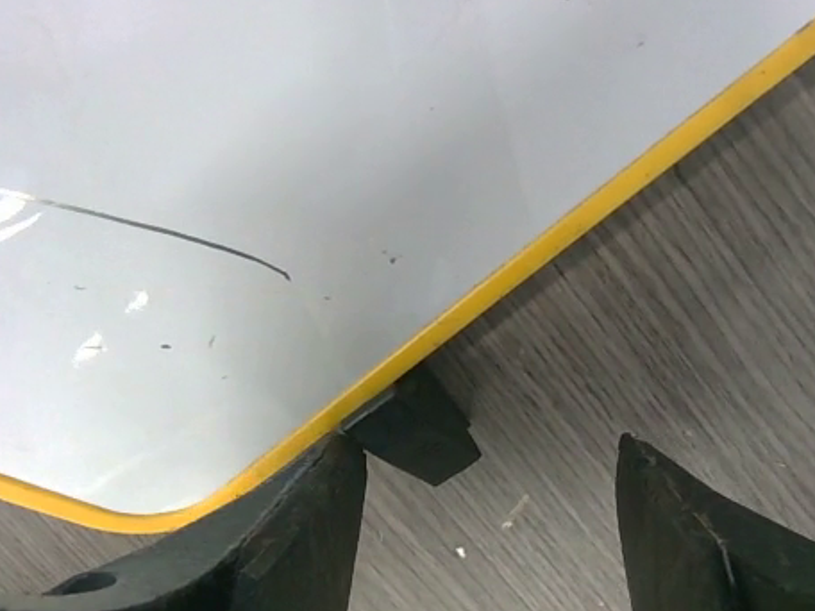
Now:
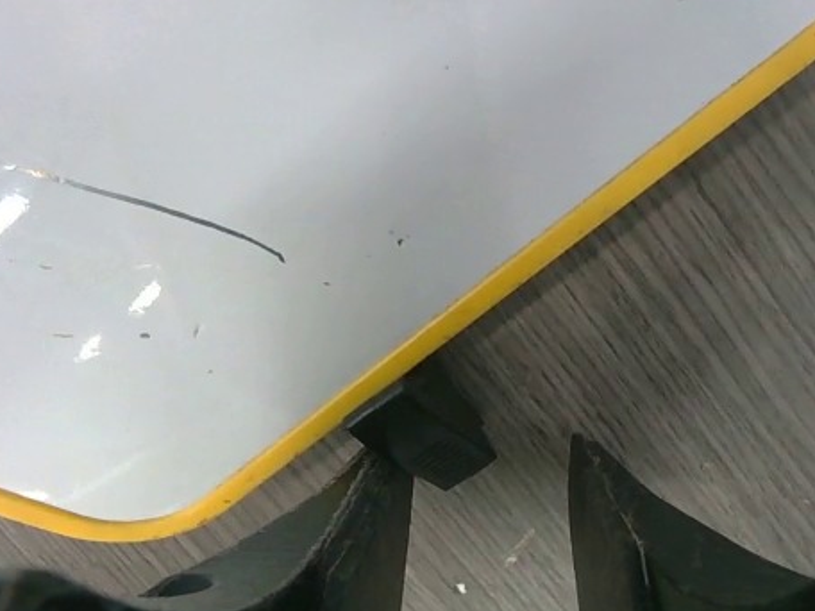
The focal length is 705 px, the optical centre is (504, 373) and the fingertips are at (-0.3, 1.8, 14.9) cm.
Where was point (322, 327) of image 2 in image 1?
[325, 333]
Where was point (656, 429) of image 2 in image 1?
[641, 398]
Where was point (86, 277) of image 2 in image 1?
[103, 296]
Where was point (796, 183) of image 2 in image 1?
[767, 168]
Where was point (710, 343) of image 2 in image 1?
[689, 317]
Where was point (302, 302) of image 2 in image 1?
[305, 316]
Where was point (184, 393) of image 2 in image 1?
[196, 397]
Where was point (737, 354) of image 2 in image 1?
[714, 326]
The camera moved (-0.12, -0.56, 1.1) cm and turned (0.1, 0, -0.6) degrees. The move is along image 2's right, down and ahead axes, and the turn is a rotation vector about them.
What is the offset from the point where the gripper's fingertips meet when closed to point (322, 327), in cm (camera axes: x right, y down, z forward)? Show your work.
Match in image 1: (325, 333)
Lens distortion: small
Without the rotation = (325, 333) rotated by (-0.1, 0, 0.6) degrees = (325, 332)
Shift in y = 332 − 327 = 5 px, too small to triangulate
Depth ≈ 15.1 cm
Right of the camera = (x − centre x) × depth / focal length = (322 − 504) × 15.1 / 705 = -3.9 cm
Down from the camera = (y − centre y) × depth / focal length = (327 − 373) × 15.1 / 705 = -1.0 cm
Offset = (right, down, depth) − fingertips = (-3.9, -1.0, 15.1) − (-0.3, 1.8, 14.9) = (-3.6, -2.8, 0.2) cm
If I closed now, would that point be between the fingertips? no
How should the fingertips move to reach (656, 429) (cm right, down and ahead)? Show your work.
Match in image 1: (641, 398)
Lens distortion: small
Without the rotation = (641, 398) rotated by (-0.1, 0, 0.6) degrees = (641, 401)
Shift in y = 401 − 429 = -28 px
Pixels from centre = 401 − 373 = 28 px
Depth = (focal length × move down − pixels from centre × move ahead) / shift = (705 × (-0.56) − 28 × 1.1) / (-28) = (-394.8 − 30.8) / (-28) = -425.6 / (-28) = 15.2 cm
Right of the camera = (x − centre x) × depth / focal length = (656 − 504) × 15.2 / 705 = 3.3 cm
Down from the camera = (y − centre y) × depth / focal length = (429 − 373) × 15.2 / 705 = 1.2 cm
Offset = (right, down, depth) − fingertips = (3.3, 1.2, 15.2) − (-0.3, 1.8, 14.9) = (3.6, -0.6, 0.3) cm
If I closed now, would that point be between the fingertips? maybe
